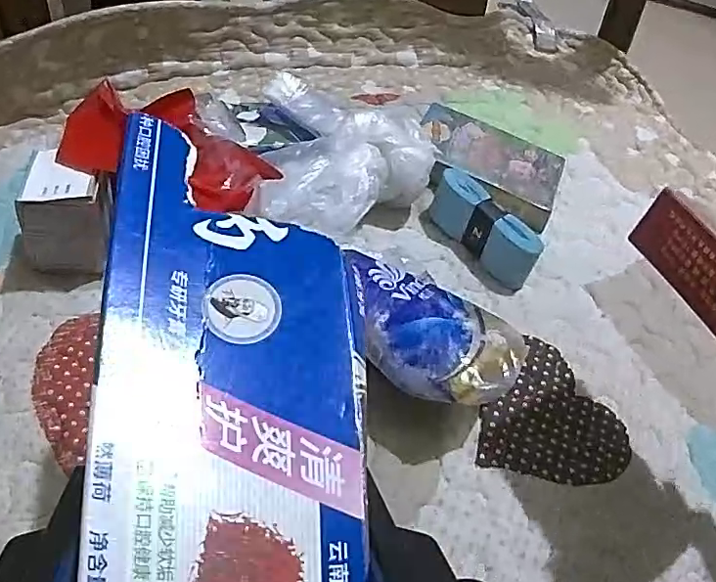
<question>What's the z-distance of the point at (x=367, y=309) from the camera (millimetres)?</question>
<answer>228 mm.</answer>
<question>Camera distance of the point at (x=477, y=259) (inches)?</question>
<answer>11.8 in.</answer>
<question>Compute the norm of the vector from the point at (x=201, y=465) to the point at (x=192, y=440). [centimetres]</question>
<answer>0.4 cm.</answer>
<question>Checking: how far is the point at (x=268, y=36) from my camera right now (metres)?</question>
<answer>0.369 m.</answer>
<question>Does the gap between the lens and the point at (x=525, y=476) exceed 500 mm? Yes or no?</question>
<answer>No.</answer>
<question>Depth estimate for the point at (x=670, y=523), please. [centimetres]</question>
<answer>22.1 cm.</answer>
